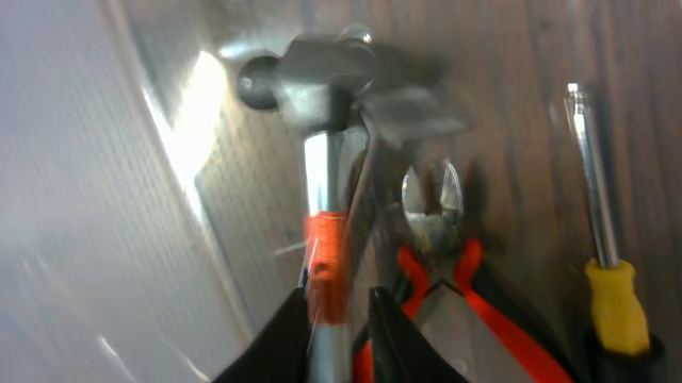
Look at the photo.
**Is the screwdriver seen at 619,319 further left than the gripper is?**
Nope

